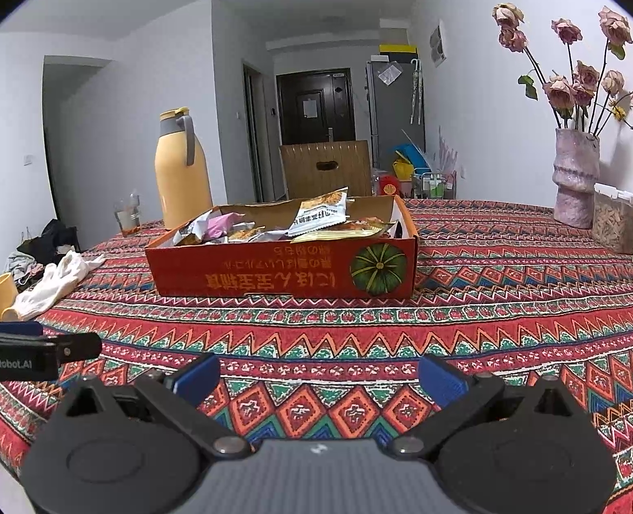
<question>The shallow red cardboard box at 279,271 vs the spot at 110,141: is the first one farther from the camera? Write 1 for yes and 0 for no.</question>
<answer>0</answer>
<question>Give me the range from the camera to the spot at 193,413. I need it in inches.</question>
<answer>2.5</answer>
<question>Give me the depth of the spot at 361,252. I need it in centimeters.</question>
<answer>29.9</answer>
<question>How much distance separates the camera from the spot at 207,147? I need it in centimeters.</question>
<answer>271.2</answer>
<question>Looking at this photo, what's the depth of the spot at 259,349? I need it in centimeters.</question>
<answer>25.5</answer>
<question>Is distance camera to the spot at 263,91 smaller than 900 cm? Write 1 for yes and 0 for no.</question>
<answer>1</answer>
